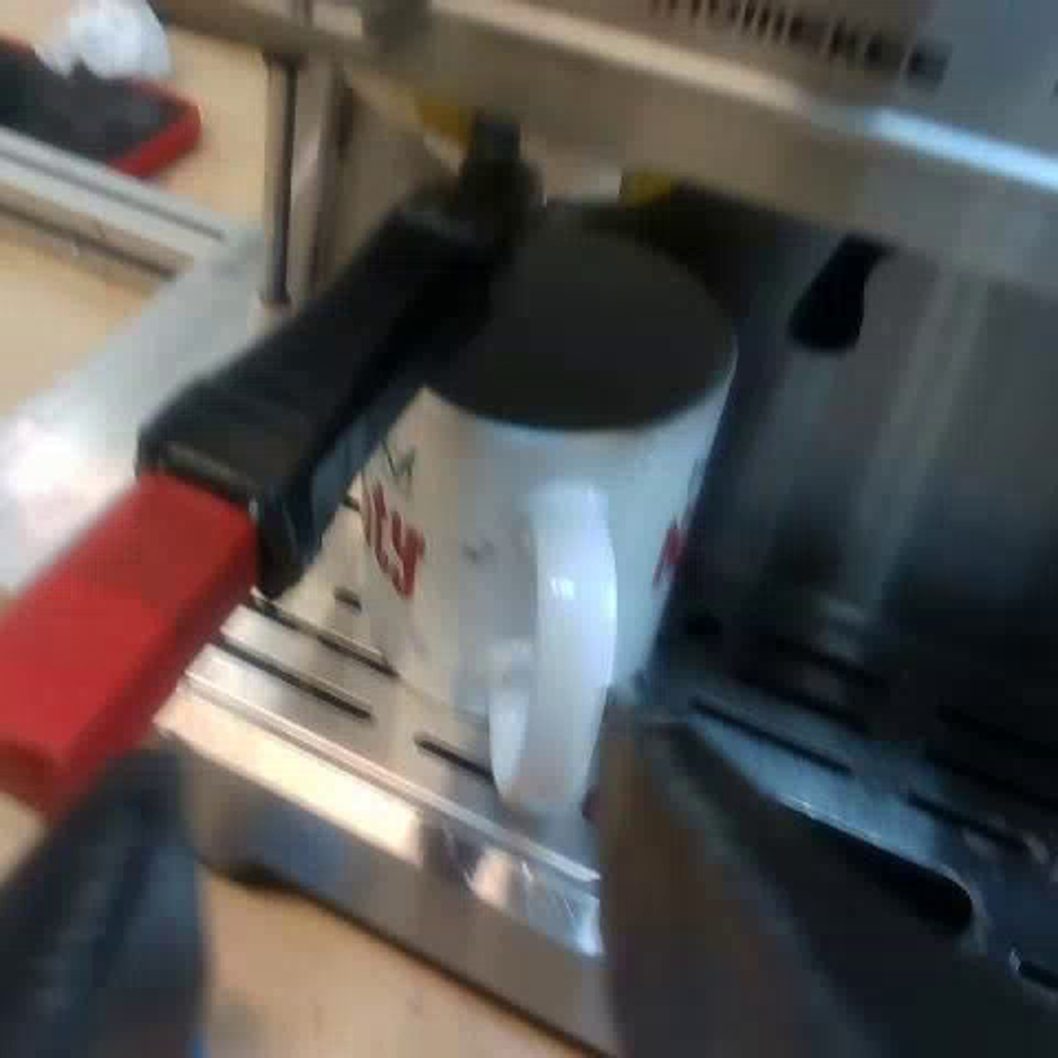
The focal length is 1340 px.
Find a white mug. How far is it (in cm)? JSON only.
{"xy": [532, 486], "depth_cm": 27.5}
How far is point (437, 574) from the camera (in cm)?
30.0
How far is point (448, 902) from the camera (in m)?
0.315
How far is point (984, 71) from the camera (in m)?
0.168
